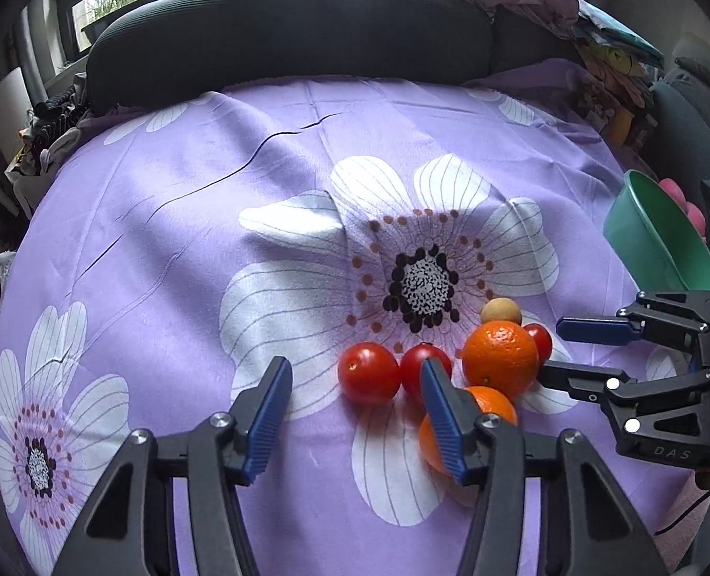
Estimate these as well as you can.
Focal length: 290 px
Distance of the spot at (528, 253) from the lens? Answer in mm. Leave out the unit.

178

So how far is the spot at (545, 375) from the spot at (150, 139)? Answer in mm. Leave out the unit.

427

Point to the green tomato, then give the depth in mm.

Green tomato not visible

